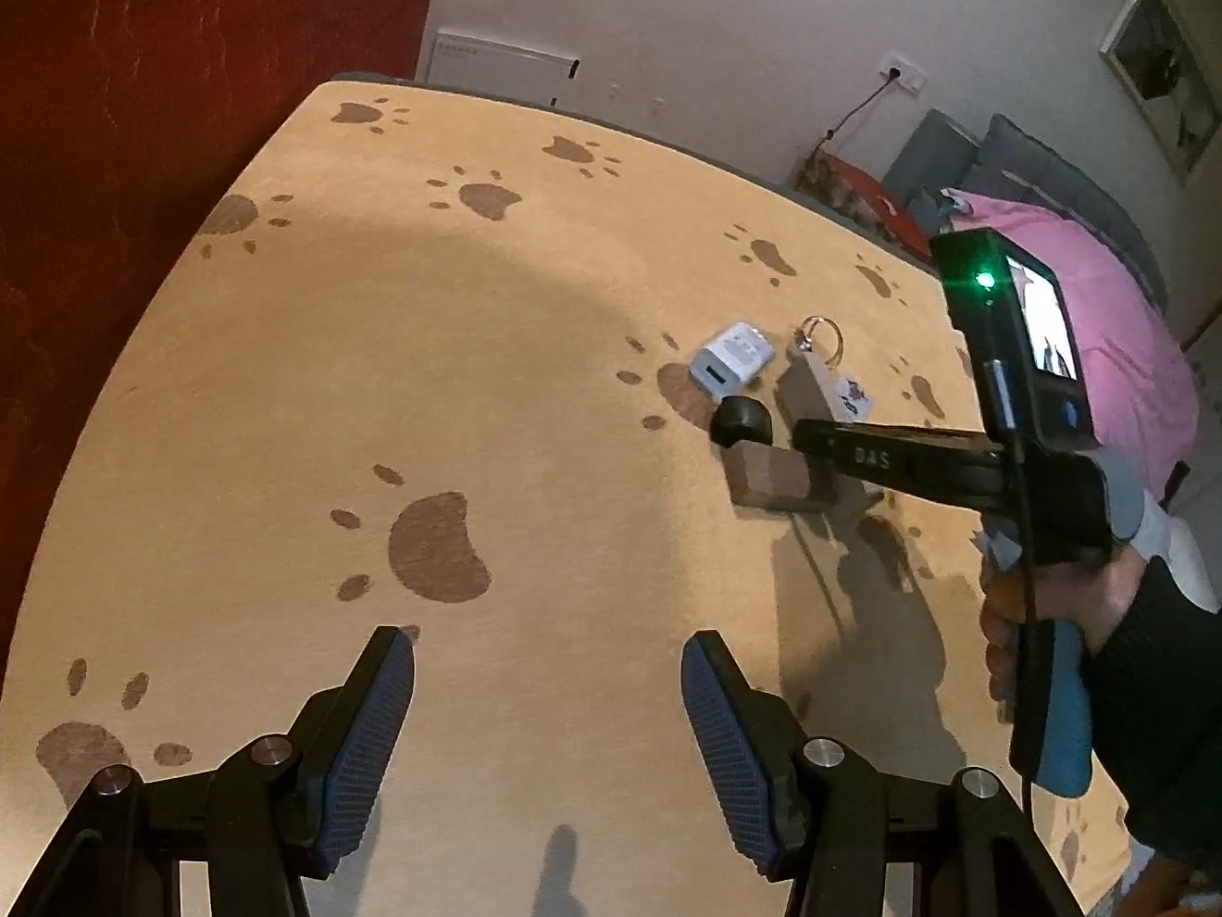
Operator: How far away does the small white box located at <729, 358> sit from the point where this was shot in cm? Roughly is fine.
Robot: The camera is 28 centimeters from the small white box located at <729, 358>.
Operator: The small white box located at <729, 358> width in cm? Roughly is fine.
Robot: Best guess: 3 centimeters.
